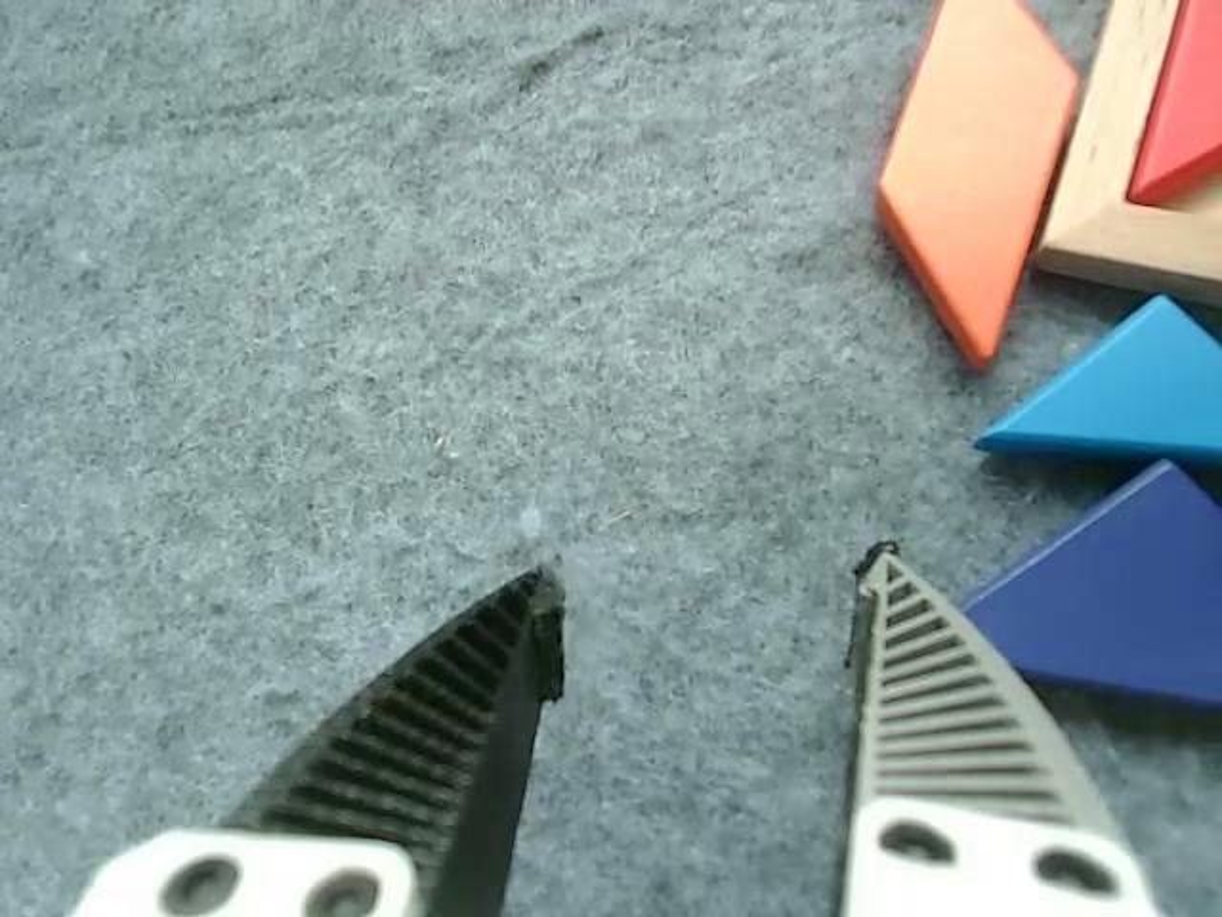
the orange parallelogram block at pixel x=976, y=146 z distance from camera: 5.5 inches
